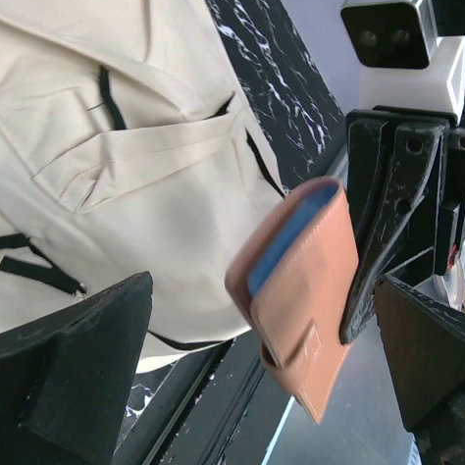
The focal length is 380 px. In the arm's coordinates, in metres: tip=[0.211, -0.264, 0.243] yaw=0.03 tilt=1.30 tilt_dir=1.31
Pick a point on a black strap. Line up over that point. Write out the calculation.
Black strap: pixel (104, 75)
Going straight down, the gripper lands at: (261, 282)
Gap right in the image ~ -0.026 m
Gap up in the image ~ 0.160 m
Image right, in the arm's axes = (cos(yaw), sin(yaw)) = (cos(0.03), sin(0.03)) = (1.000, 0.030)
Image up, in the arm's axes = (-sin(yaw), cos(yaw)) = (-0.030, 1.000)
Move = gap right * image right + gap up * image up = -0.026 * (1.000, 0.030) + 0.160 * (-0.030, 1.000) = (-0.031, 0.159) m
Target = tip + move = (0.211, -0.264) + (-0.031, 0.159) = (0.180, -0.105) m
Distance to move = sqrt((-0.031)**2 + 0.159**2) = 0.162 m
Lined up before the move (within 0.02 m)? 0.162 >= 0.02, so no
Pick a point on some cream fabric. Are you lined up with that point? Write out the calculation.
Cream fabric: pixel (163, 195)
Going straight down, the gripper lands at: (261, 282)
Gap right in the image ~ 0.041 m (as if seen from straight overhead; perspective puts the point's pixel left of the landing spot)
Gap up in the image ~ 0.094 m
Image right, in the arm's axes = (cos(yaw), sin(yaw)) = (cos(0.03), sin(0.03)) = (1.000, 0.030)
Image up, in the arm's axes = (-sin(yaw), cos(yaw)) = (-0.030, 1.000)
Move = gap right * image right + gap up * image up = 0.041 * (1.000, 0.030) + 0.094 * (-0.030, 1.000) = (0.038, 0.095) m
Target = tip + move = (0.211, -0.264) + (0.038, 0.095) = (0.249, -0.169) m
Distance to move = sqrt(0.038**2 + 0.095**2) = 0.102 m
Lined up (within 0.02 m)? 0.102 >= 0.02, so no
